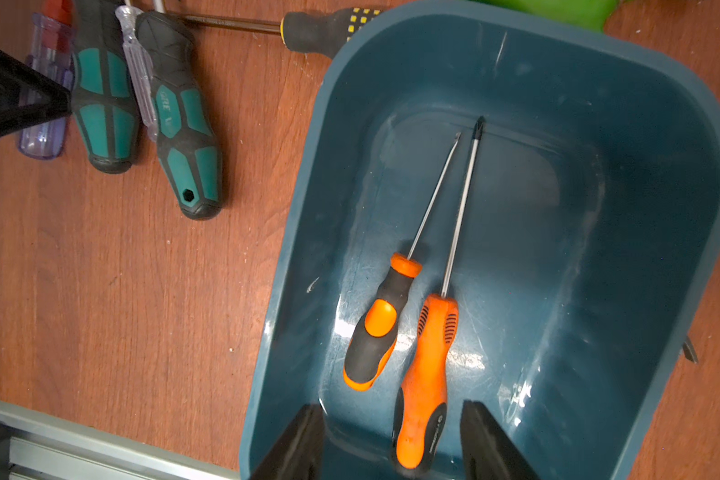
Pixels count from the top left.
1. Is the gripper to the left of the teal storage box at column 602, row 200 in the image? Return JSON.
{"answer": true}
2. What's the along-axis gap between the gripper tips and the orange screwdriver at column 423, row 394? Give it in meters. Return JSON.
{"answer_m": 0.058}
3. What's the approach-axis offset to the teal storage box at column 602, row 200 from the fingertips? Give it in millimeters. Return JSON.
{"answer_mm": 103}
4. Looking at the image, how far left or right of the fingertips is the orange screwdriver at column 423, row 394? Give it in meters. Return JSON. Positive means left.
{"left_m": -0.013}
